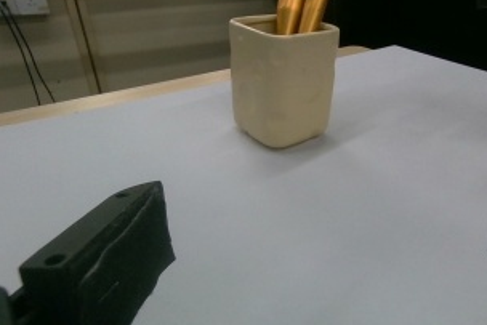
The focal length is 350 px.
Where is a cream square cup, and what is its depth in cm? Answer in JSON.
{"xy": [281, 63], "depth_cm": 28.6}
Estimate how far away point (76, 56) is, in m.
1.257
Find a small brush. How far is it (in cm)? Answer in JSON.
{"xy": [314, 16], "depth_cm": 31.9}
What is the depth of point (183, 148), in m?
0.334
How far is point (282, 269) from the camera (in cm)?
21.9
